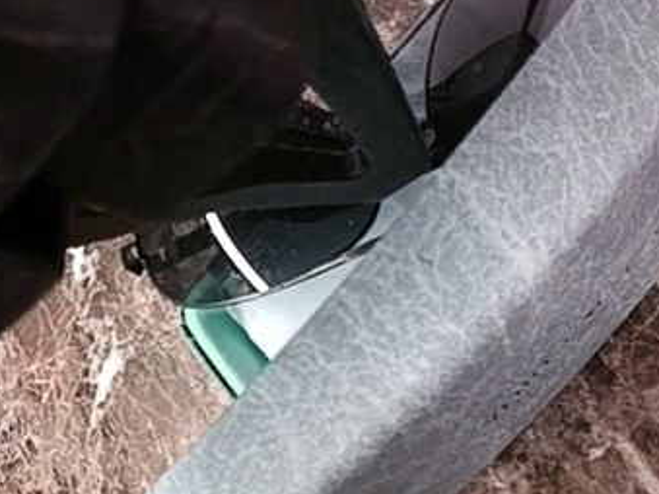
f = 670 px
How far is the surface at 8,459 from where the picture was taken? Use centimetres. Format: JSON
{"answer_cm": 21.0}

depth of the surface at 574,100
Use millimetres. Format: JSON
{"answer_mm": 68}

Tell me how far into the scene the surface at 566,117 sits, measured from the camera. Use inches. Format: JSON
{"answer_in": 2.7}

